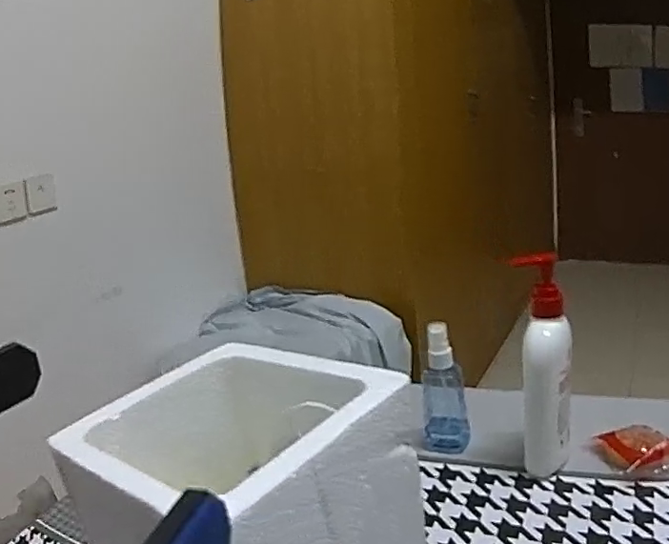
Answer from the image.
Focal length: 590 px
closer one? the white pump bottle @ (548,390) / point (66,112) the white pump bottle @ (548,390)
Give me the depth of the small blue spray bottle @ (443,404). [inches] 21.3in
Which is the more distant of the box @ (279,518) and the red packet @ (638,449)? the red packet
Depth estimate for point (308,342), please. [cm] 151.1cm
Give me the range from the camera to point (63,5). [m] 1.214m
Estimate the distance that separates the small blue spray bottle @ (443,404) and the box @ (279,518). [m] 0.308m
